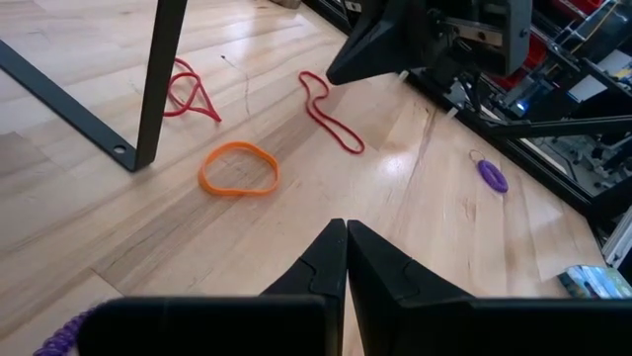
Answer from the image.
As the crow flies, the surface at (x=617, y=71) to the surface at (x=591, y=86) is 25.8 cm.
As the crow flies, the surface at (x=589, y=141) to the surface at (x=161, y=144) is 479.3 cm.
As the crow flies, the surface at (x=205, y=49) to the surface at (x=508, y=258) is 39.2 cm.
The depth of the surface at (x=205, y=49) is 32.9 cm.
The camera depth at the surface at (x=161, y=144) is 22.5 cm.
